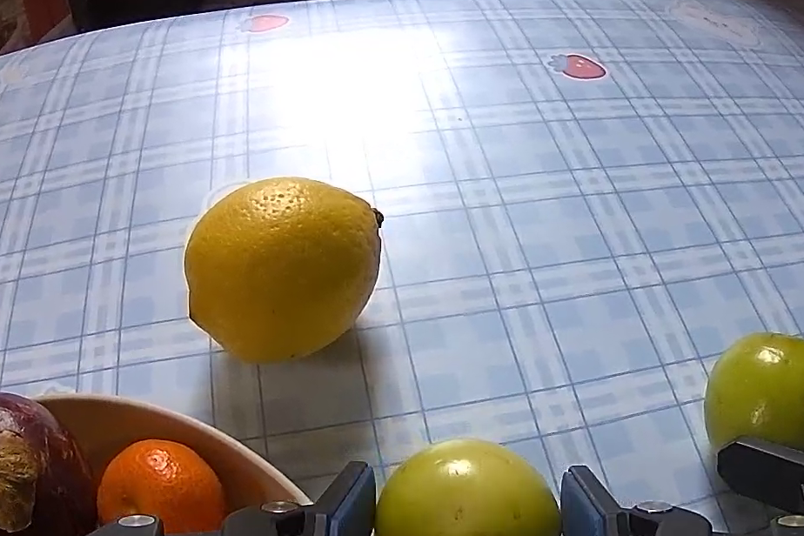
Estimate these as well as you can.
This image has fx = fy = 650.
Input: gripper aperture needed for the lemon at pixel (282, 263)? In cm, please. A rough figure will do. Don't use digits.
Output: six centimetres
Input: So how far away from us is the large green fruit at pixel (465, 518) in this picture? In cm, please. A rough figure will do. Don't use digits.
Output: fourteen centimetres
